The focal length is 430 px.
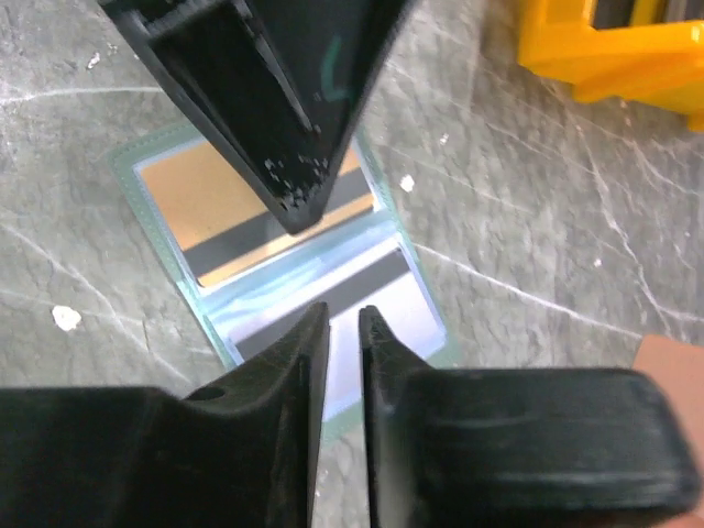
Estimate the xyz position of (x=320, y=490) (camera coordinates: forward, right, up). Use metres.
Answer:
(0.215, -0.020, -0.114)

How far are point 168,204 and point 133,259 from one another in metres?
0.028

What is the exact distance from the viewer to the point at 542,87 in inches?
9.15

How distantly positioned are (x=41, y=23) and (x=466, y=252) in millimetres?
207

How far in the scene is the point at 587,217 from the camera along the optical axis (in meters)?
0.250

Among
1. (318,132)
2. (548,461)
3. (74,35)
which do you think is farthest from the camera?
(74,35)

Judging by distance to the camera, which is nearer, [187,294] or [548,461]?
[548,461]

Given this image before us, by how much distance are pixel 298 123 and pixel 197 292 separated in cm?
9.4

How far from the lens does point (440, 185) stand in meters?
0.219

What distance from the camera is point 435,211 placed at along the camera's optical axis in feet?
0.720

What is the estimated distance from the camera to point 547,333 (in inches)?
9.81

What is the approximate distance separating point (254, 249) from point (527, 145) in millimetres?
155

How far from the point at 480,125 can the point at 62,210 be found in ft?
0.637

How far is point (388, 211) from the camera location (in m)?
0.205

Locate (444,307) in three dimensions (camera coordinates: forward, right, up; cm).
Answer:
(22.6, 4.4, -2.4)

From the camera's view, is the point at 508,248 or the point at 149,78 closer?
the point at 149,78

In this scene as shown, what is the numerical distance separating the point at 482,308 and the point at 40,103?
0.219 metres

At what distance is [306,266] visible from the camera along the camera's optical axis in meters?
0.194

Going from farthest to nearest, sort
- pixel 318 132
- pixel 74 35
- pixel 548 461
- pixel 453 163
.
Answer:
pixel 453 163 > pixel 74 35 > pixel 318 132 > pixel 548 461

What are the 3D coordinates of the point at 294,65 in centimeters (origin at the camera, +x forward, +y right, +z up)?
(11.3, -1.7, 5.1)

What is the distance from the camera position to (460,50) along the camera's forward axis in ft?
0.707

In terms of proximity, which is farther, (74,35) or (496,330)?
(496,330)

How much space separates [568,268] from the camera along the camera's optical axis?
249 mm
